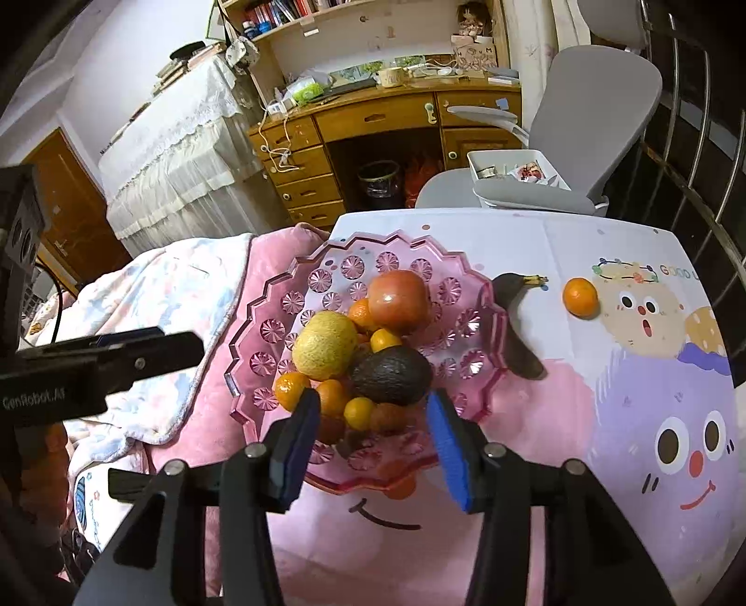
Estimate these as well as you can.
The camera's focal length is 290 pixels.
The dark avocado stays where it is. Does the blackened banana need to be moved left or right to reach it?
left
The blackened banana is where the pink scalloped plate seen at (261, 336) has to end up. Which way does it move, left or right?
right
Is the width of the yellow round fruit seen at (325, 345) smaller than 100 mm? Reply YES or NO.
YES.
Which direction, right or left, would a robot push the blackened banana to get it to the yellow round fruit seen at (325, 345)?
left
